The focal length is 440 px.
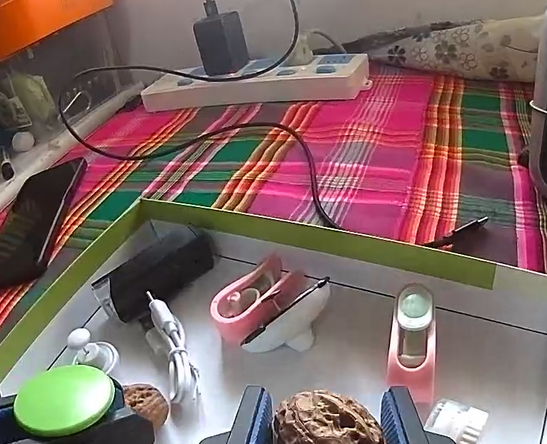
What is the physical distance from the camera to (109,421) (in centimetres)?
11.0

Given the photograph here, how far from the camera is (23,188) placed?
391 mm

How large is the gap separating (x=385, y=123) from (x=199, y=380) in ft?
0.844

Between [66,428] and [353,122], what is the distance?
316 mm

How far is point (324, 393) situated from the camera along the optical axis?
0.339 feet

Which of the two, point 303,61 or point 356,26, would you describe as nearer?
point 303,61

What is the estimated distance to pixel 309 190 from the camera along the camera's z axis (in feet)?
0.957

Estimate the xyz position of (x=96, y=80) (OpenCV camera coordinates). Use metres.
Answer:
(-0.263, -0.215, 0.591)

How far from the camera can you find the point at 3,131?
561 mm

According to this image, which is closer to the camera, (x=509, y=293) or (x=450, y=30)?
(x=509, y=293)

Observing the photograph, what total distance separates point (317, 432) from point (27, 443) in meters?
0.080

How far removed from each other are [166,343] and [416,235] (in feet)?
0.473

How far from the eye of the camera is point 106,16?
599 millimetres

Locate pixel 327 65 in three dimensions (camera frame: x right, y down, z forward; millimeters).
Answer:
(50, -158, 418)

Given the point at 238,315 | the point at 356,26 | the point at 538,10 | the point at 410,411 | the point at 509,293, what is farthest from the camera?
the point at 356,26

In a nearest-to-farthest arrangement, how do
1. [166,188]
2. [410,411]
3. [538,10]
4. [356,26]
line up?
[410,411] < [166,188] < [538,10] < [356,26]

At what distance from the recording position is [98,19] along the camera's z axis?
1.840ft

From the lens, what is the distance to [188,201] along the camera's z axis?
31.0 centimetres

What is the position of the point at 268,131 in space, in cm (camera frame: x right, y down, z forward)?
(-0.5, -7.8, 37.5)

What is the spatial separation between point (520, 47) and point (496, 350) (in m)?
0.327

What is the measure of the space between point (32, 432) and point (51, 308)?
0.124m

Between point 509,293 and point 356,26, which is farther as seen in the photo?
point 356,26

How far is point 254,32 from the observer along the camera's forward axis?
0.536 m
